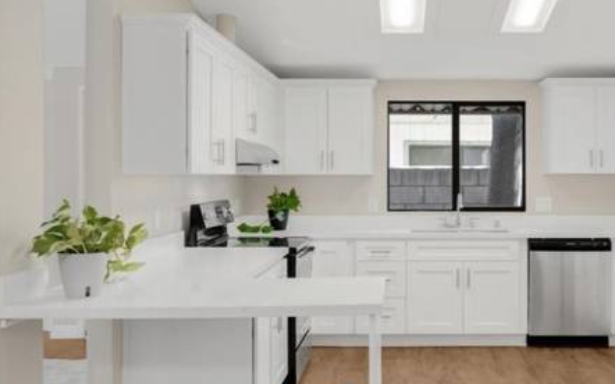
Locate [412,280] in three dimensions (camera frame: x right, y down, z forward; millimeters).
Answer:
(898, 748, 5187)

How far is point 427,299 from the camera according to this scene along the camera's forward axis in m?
5.17

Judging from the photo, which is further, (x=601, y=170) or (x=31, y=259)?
(x=601, y=170)

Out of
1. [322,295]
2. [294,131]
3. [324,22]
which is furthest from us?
[294,131]

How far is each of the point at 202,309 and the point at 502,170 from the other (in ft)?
13.4

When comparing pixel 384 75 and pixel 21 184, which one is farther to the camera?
pixel 384 75

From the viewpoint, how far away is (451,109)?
230 inches

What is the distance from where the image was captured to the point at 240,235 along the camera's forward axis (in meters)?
4.99

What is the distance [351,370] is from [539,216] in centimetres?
239

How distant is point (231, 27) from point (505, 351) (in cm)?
336

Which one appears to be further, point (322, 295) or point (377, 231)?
point (377, 231)

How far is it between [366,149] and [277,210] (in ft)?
3.19

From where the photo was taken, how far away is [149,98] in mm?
3416

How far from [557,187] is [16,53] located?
15.3ft

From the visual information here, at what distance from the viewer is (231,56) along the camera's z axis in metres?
4.20

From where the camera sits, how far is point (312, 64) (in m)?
5.56

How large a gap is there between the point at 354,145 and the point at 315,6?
1465 millimetres

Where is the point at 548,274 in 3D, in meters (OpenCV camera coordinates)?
(2.03, 0.70, 5.00)

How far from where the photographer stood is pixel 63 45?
563 centimetres

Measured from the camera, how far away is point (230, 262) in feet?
11.8

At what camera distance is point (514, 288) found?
507 cm

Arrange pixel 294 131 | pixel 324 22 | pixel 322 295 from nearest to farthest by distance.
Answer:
1. pixel 322 295
2. pixel 324 22
3. pixel 294 131

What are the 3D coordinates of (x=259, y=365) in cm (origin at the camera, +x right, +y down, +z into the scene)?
(-25, 95, 346)
